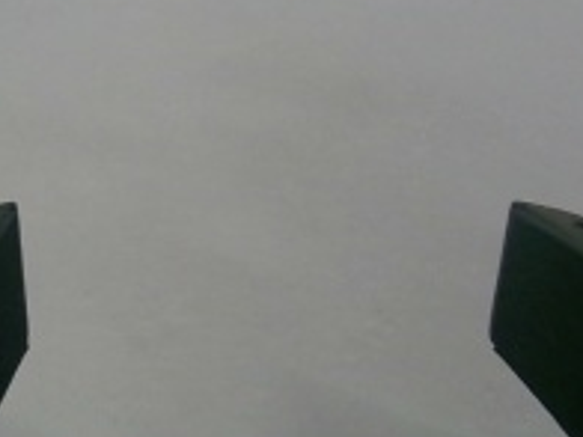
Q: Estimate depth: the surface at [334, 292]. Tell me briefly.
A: 17.5 cm from the camera.
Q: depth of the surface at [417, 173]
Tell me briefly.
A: Looks like 19.0 cm.
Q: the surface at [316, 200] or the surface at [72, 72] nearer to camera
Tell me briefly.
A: The surface at [316, 200] is closer to the camera.
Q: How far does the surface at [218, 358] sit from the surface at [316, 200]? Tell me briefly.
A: They're about 5.3 cm apart.
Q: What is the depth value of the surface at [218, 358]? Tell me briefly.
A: It's 16.8 cm away.
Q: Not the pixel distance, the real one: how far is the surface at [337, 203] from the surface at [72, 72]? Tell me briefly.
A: That's roughly 11.1 cm.
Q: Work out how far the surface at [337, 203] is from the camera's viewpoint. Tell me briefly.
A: It's 18.8 cm away.
